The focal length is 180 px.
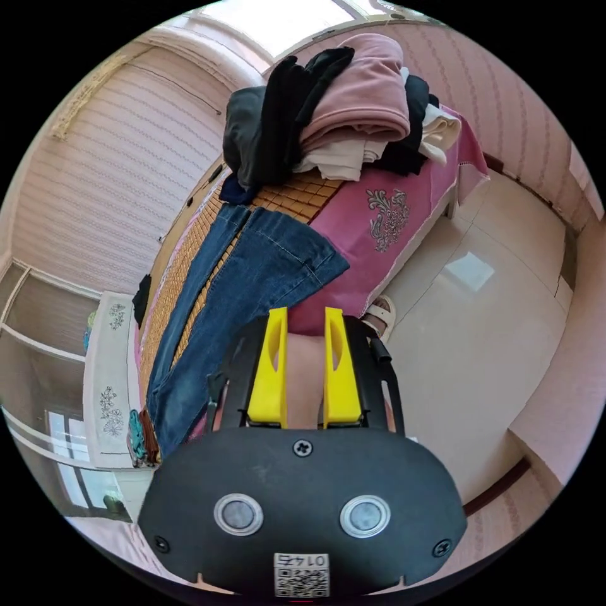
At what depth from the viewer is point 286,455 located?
4.2 centimetres

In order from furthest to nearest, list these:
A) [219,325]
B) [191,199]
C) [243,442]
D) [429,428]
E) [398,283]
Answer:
1. [191,199]
2. [398,283]
3. [429,428]
4. [219,325]
5. [243,442]

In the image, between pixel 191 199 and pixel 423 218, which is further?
pixel 191 199

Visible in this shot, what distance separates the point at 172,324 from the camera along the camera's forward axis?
0.649 meters

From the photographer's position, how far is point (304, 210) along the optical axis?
0.332 m

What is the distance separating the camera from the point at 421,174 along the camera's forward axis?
0.916 ft

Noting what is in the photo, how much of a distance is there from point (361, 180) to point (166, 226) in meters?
2.334

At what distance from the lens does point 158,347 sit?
779mm

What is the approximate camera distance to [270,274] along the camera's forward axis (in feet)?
1.083

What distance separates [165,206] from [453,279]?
103.88 inches

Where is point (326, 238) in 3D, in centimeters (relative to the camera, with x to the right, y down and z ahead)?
(3.7, -12.2, 29.5)

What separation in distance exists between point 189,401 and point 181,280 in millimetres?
566

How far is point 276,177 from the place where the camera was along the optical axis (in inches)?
13.68

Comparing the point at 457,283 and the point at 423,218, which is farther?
the point at 457,283

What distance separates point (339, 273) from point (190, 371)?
1.580ft

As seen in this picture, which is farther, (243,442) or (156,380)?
(156,380)

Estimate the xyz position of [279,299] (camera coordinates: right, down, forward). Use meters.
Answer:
(-0.044, -0.017, 0.310)

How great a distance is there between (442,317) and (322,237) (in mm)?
661

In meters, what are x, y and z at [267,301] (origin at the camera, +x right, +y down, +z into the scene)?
(-0.070, -0.014, 0.323)

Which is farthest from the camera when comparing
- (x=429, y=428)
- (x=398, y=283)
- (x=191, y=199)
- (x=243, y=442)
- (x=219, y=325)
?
(x=191, y=199)

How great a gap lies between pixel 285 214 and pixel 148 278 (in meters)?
2.154

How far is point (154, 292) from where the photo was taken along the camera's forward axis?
1.208 meters

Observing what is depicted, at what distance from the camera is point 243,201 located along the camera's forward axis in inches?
18.58
